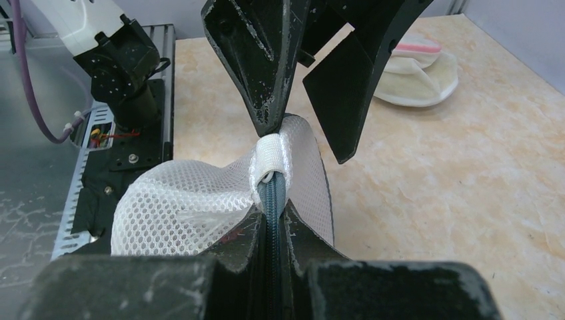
(1) how far away is the point at column 195, row 33 from the point at column 126, row 165
(Unit: inches)
Solution: 16.4 inches
(2) How far does the point at column 471, row 114 lie from the point of view of this shot? (Unit: inches)
Solution: 19.6 inches
(3) Could you estimate how far the point at column 90, row 203 is from the camera? (Unit: inches)
Solution: 14.5 inches
(4) How far off is the point at column 130, row 81 from whoever took this picture? (Unit: inches)
Solution: 14.0 inches
(5) Depth-wise, which is further back, the point at column 126, row 165 or the point at column 195, row 33?
Solution: the point at column 195, row 33
(6) how far away is the point at column 140, row 20 from the camera in this shot
(Unit: inches)
Solution: 25.0 inches
